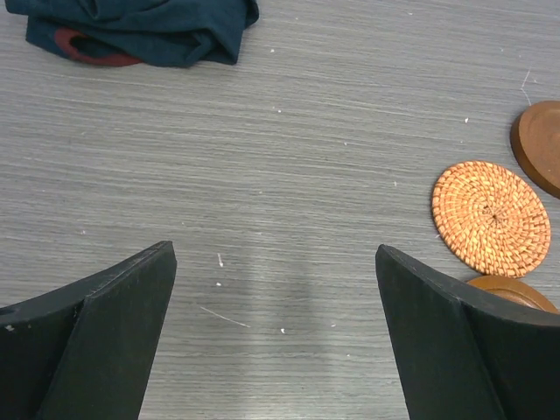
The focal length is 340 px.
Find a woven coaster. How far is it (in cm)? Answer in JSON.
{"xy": [490, 218], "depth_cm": 28.9}
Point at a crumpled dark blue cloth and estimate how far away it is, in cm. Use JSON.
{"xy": [141, 30], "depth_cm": 28.6}
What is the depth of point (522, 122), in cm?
32.7
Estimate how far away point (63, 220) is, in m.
0.25
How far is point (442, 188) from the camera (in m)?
0.29
